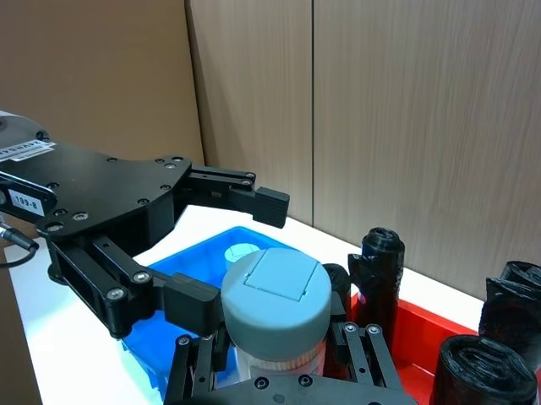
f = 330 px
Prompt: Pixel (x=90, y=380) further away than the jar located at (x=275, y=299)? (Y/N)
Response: Y

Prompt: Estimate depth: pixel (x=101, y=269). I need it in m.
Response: 0.117 m

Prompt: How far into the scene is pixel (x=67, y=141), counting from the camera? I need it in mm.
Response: 708 mm

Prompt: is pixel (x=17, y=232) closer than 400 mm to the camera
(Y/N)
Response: Y

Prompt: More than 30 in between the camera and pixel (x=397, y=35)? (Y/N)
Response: N

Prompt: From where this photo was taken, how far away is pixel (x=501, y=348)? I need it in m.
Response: 0.189 m

